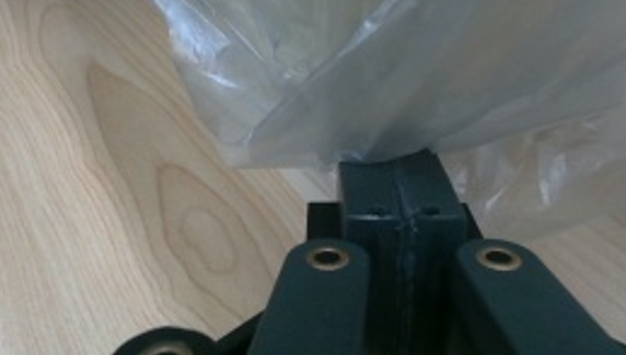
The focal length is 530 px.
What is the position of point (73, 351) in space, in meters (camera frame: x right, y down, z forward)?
(-0.066, 0.048, 0.151)

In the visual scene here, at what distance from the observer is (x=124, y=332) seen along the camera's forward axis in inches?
5.99

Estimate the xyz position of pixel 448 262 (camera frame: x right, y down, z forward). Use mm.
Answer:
(21, 13, 81)

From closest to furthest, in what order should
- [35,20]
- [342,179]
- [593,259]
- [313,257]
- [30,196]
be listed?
[313,257] → [342,179] → [593,259] → [30,196] → [35,20]

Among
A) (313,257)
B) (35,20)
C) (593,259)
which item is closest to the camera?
(313,257)

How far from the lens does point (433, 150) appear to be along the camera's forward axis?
0.115m

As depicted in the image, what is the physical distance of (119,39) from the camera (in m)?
0.207

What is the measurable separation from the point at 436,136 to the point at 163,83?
12.0cm

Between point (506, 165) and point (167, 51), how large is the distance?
0.131m

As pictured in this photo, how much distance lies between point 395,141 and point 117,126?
0.118m

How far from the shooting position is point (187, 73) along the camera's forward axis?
0.189 metres

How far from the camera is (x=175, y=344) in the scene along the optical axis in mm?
60

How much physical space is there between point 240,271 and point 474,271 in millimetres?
100

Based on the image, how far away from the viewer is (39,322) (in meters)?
0.155

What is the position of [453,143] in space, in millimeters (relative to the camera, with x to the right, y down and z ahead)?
(31, -8, 115)

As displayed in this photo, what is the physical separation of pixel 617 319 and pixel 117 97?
176 mm

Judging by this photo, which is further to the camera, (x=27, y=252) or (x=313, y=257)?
(x=27, y=252)

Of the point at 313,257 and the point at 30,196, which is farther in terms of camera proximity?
the point at 30,196

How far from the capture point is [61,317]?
15.6 centimetres

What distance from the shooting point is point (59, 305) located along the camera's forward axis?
157mm

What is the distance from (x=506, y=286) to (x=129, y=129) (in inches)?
5.97

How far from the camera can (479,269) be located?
0.227 feet

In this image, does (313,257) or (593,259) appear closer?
(313,257)
